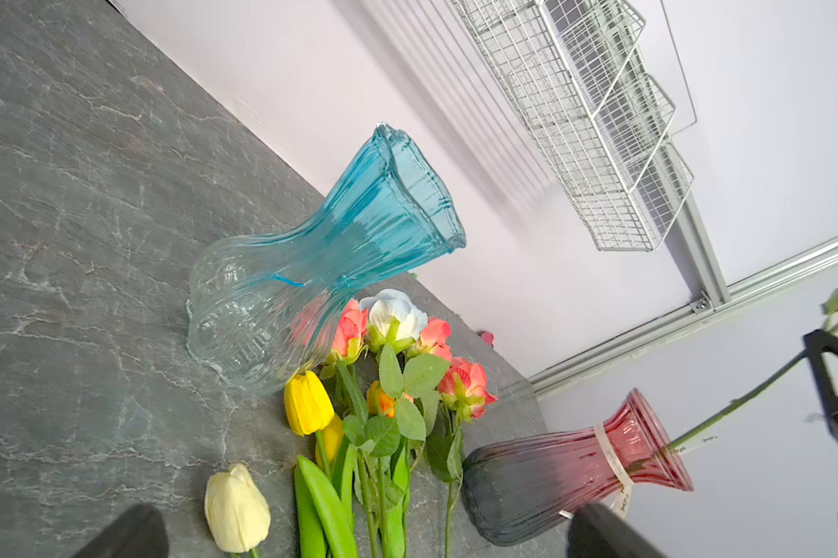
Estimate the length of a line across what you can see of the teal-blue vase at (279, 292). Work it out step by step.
True size: about 20.1 cm
Edge pixels: (192, 355), (439, 179)
Size in pixels = sqrt((439 - 192)^2 + (355 - 179)^2) = 303 px
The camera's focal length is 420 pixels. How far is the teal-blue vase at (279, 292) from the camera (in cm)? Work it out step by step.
Depth = focal length * true size / size in pixels = 420 * 20.1 / 303 = 27.9 cm
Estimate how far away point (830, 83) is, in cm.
56.2
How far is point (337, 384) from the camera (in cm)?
36.6
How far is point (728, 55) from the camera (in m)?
0.529
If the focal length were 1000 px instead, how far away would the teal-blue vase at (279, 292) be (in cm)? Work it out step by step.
Depth = focal length * true size / size in pixels = 1000 * 20.1 / 303 = 66.3 cm
